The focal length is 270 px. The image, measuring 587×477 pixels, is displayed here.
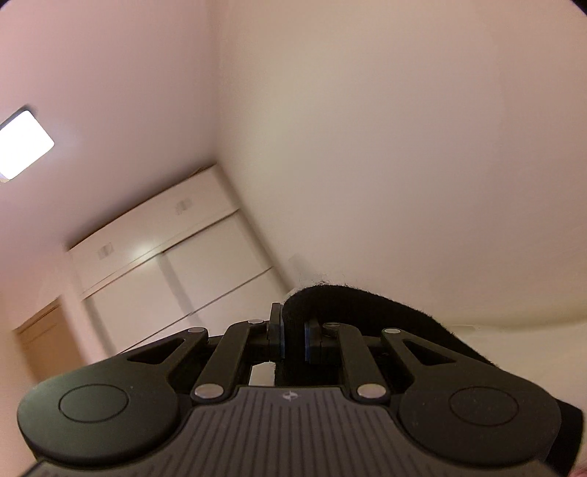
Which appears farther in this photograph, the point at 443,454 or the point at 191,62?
the point at 191,62

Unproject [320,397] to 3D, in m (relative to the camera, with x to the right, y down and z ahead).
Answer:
(0.007, 0.034, 0.057)

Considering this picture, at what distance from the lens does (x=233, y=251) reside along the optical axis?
2.325 m

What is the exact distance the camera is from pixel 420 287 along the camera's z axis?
837 mm

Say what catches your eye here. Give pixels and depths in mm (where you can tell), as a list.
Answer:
- white wardrobe [176, 264]: 2221 mm
- wooden door [48, 338]

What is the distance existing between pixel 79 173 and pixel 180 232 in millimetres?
1036

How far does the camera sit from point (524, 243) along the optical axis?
1.428ft

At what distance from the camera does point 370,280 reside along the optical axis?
3.663ft

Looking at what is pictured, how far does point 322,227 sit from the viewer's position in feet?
4.217

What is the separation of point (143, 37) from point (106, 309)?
213.5 cm

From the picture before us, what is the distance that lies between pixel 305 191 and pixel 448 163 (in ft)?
2.567

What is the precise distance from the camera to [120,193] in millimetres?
1938

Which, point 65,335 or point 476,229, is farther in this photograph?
point 65,335

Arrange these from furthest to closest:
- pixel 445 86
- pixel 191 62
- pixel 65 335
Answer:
pixel 65 335, pixel 191 62, pixel 445 86

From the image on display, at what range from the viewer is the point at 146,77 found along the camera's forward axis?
123.1cm

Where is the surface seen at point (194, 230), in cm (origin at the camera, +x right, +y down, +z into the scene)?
(-84.2, -17.2, 230.5)

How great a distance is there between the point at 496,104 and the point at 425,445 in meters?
0.547

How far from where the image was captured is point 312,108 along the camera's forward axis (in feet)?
2.876
